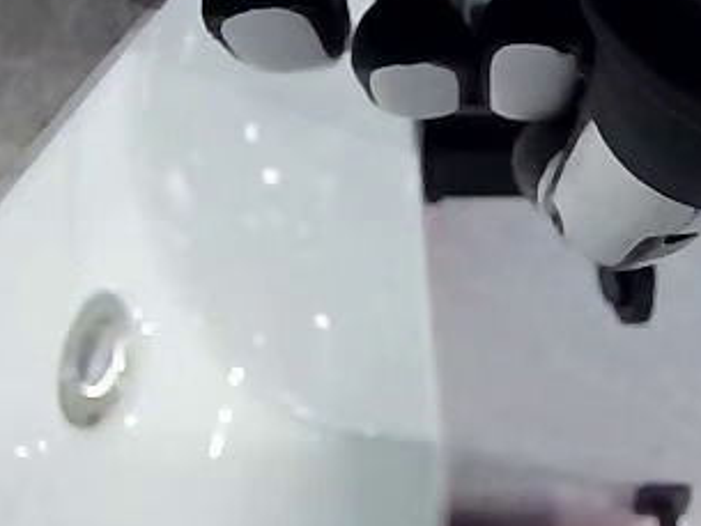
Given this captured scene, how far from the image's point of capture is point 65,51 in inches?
3.48

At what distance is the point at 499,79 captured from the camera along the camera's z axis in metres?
0.105

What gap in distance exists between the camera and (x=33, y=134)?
0.294 feet

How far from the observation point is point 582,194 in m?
0.117

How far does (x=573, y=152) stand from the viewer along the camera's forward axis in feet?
0.365

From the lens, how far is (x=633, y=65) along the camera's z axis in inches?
2.46

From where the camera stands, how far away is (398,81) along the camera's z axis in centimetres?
11.0

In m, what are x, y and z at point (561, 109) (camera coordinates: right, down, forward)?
(0.036, -0.026, 0.112)

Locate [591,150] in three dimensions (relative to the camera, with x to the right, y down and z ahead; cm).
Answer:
(3.8, -1.7, 10.3)

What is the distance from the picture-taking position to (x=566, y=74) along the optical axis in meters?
0.102

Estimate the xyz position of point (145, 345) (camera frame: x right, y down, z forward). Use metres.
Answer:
(-0.091, 0.036, 0.340)

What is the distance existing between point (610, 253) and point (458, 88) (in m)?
0.055

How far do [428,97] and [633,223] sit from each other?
0.041 m

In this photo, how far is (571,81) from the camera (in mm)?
104
